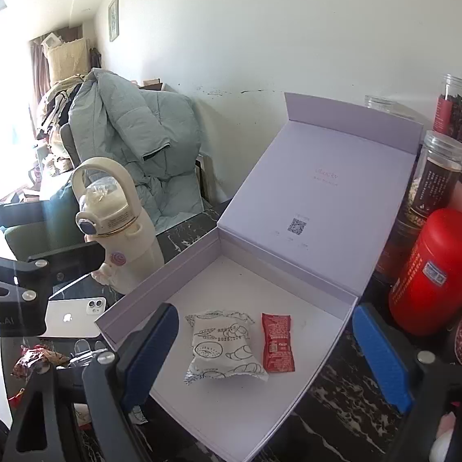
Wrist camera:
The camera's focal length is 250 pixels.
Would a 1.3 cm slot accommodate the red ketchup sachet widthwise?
no
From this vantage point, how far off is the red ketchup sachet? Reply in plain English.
The red ketchup sachet is at a depth of 27.1 cm.
